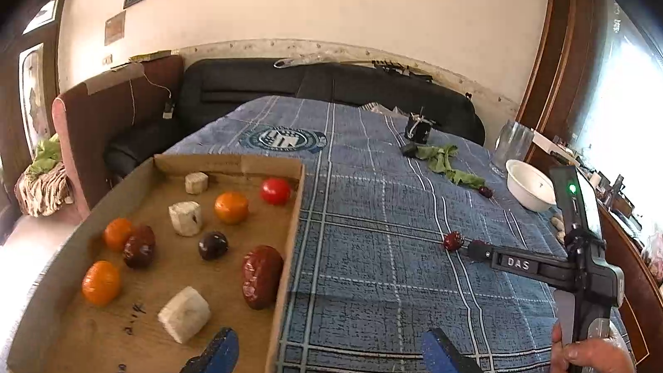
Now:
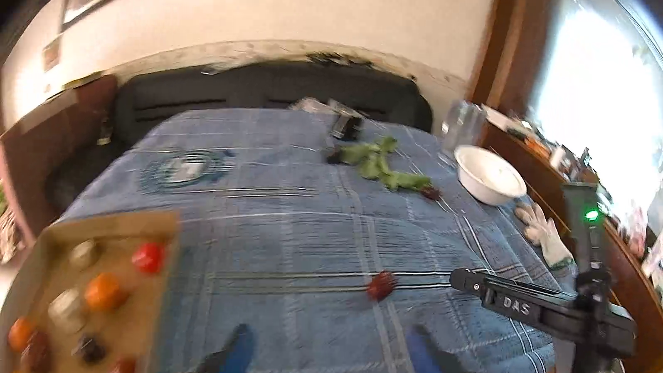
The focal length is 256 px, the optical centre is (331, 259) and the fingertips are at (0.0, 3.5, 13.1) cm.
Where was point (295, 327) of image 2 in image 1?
[393, 256]
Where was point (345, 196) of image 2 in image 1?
[421, 180]
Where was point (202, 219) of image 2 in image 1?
[313, 174]
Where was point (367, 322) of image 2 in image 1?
[444, 263]
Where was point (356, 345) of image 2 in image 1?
[436, 276]
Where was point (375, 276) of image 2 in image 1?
[448, 234]
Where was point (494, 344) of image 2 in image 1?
[531, 302]
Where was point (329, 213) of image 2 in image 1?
[412, 187]
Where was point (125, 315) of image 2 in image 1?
[248, 228]
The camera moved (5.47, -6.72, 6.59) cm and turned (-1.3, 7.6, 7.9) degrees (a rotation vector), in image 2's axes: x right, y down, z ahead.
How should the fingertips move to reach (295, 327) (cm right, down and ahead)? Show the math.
Match in image 1: (393, 256)
Lens distortion: small
Without the rotation = (393, 256) rotated by (1.3, -7.6, -7.9) degrees = (357, 244)
Shift in y = 244 - 327 = -83 px
Pixels from centre = 244 - 259 = -15 px
Depth = (focal length * move down - pixels from centre * move ahead) / shift = (256 * (-6.72) - (-15) * 6.59) / (-83) = (-1720.32 - (-98.85)) / (-83) = -1621.47 / (-83) = 19.5 cm
Right of the camera ~ -2.9 cm
Down from the camera ~ 5.4 cm
Offset = (right, down, depth) - fingertips = (-2.9, 5.4, 19.5) - (0.0, 3.5, 13.1) = (-2.9, 1.9, 6.4) cm
Is that point where the fingertips would close? no
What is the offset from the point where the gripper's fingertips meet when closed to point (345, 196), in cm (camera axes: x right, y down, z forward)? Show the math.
Match in image 1: (421, 180)
Lens distortion: too large to triangulate
Depth ~ 31.5 cm
Right of the camera ~ 1.7 cm
Down from the camera ~ -8.0 cm
Offset = (right, down, depth) - fingertips = (1.7, -8.0, 31.5) - (0.0, 3.5, 13.1) = (1.7, -11.5, 18.4) cm
Is that point where the fingertips would close? no
